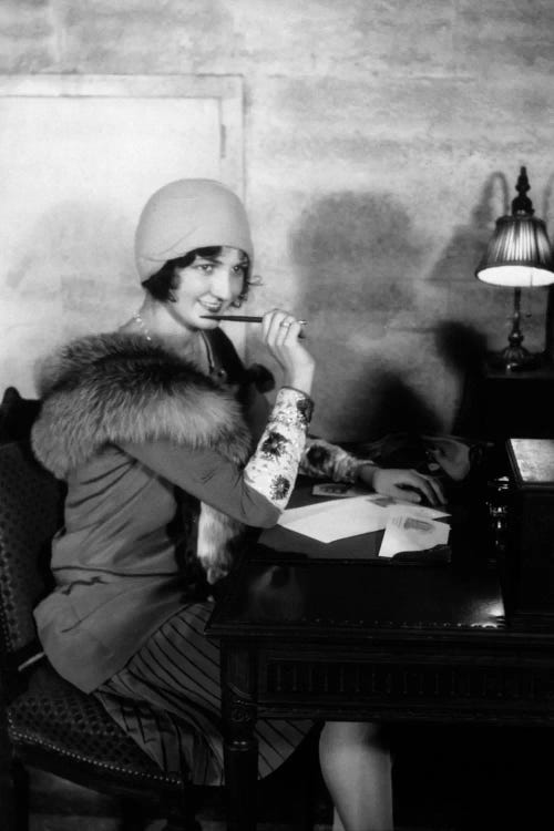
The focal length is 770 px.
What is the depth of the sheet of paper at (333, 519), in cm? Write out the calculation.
Opposite edges: (281, 527), (388, 504)
Physical size ~ 25.1 cm
Apparent size = sqrt((388 - 281)**2 + (527 - 504)**2) = 109 px
Depth = focal length * physical size / apparent size = 770 * 25.1 / 109 = 177.3 cm
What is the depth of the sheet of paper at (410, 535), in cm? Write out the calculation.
Opposite edges: (383, 532), (449, 532)
Physical size ~ 14.1 cm
Apparent size = 449 - 383 = 66 px
Depth = focal length * physical size / apparent size = 770 * 14.1 / 66 = 164.5 cm
